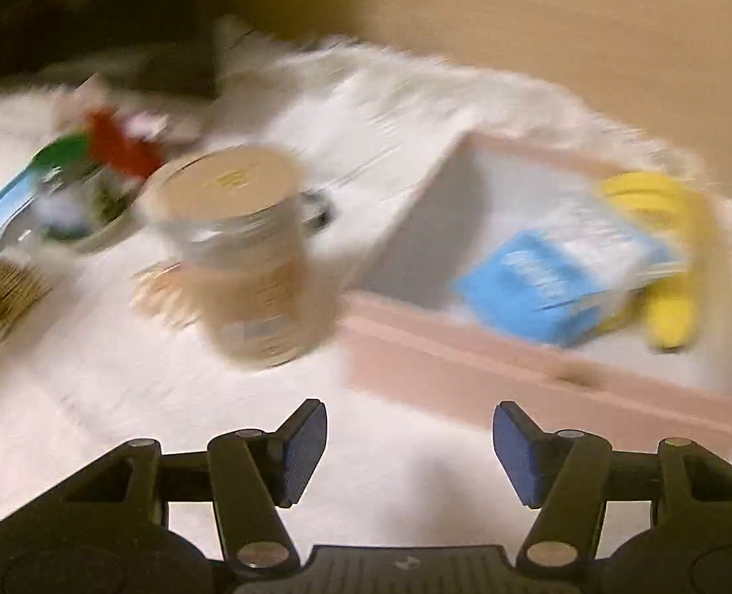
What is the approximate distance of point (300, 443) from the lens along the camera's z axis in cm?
10.9

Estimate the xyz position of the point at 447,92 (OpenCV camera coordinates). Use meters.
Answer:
(0.061, -0.159, 0.352)

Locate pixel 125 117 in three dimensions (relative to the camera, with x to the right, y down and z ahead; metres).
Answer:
(-0.233, -0.170, 0.405)

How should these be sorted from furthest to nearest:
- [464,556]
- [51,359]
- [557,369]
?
[51,359] → [557,369] → [464,556]

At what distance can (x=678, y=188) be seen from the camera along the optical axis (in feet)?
0.834

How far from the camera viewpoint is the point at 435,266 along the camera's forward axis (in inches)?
12.38

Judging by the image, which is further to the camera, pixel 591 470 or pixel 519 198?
pixel 519 198

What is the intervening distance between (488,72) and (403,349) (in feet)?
0.781

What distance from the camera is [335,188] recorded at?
1.308 ft

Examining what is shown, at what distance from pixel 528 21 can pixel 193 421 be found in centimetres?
37.3

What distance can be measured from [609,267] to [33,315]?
0.386m

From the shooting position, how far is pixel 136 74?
1.270 ft

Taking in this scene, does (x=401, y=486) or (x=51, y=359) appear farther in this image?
(x=51, y=359)

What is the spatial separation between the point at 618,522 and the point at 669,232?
0.173m

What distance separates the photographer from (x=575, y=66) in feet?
1.102

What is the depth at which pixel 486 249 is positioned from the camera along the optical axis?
0.340 m

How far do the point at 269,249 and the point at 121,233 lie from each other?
218mm

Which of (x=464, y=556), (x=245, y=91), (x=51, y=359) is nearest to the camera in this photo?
(x=464, y=556)

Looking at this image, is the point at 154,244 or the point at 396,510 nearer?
the point at 396,510

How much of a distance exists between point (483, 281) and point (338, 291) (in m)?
0.095

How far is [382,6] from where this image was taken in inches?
15.18

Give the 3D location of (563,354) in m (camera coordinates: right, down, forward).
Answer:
(0.081, 0.024, 0.188)

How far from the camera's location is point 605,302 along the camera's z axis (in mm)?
247
